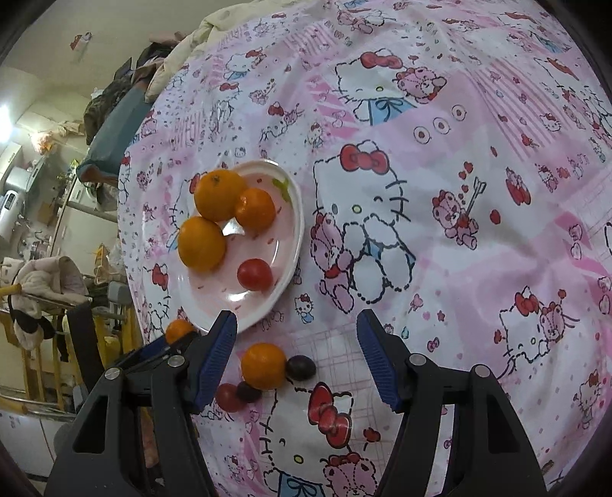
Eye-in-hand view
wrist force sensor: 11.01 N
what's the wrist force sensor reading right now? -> it's reading 11.01 N.
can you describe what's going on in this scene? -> a dark two-fingered gripper is reaching over a surface covered with a pink and white hello kitty cloth. there's a round plate with orange fruit and a red, tomato-like item on it, and more orange, red and dark round items lie on the cloth nearby. a cluttered room is visible off to the left.
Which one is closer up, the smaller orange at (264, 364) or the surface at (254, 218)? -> smaller orange at (264, 364)
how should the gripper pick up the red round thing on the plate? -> close on it gently from both sides, since it looks soft and could get squashed.
